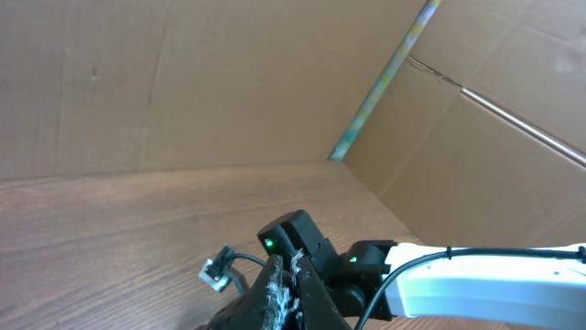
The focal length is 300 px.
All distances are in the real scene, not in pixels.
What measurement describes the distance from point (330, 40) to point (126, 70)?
481mm

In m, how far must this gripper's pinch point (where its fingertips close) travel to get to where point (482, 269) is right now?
0.26

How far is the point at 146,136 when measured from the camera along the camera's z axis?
0.64m

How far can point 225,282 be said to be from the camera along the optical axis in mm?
375

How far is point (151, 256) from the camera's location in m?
0.54

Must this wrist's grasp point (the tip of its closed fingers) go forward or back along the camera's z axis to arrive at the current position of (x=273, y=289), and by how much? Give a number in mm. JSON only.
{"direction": "back", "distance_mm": 25}

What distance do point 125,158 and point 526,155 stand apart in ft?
3.19

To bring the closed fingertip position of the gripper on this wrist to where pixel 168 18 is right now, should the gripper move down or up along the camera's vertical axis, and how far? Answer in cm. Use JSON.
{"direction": "up", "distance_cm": 29.2}

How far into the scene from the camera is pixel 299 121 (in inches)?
35.68

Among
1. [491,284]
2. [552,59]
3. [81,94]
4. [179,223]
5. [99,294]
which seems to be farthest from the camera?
[552,59]

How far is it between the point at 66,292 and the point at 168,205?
0.24 meters

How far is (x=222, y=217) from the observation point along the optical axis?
26.92 inches

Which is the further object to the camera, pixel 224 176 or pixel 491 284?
pixel 224 176

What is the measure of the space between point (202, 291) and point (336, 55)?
2.163ft

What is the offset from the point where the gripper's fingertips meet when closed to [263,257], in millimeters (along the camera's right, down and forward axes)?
(-66, 164, 548)

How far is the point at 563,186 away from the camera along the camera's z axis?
71.0 centimetres

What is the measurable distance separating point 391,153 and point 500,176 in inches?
12.96

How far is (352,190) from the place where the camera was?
1.05 meters

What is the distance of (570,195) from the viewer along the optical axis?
0.70m

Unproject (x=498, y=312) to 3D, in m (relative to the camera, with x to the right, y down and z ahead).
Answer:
(0.189, 0.135, 0.271)

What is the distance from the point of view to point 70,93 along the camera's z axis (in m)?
0.51

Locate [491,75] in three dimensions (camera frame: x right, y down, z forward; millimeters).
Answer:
(539, -246, 805)

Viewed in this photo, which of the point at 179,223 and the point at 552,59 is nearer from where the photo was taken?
the point at 179,223

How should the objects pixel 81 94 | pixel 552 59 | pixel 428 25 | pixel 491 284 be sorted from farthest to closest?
pixel 428 25, pixel 552 59, pixel 81 94, pixel 491 284

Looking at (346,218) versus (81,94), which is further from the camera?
(346,218)

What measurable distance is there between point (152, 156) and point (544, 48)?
0.98 m

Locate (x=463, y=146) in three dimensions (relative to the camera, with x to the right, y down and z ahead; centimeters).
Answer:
(49.6, -5.7, 86.4)
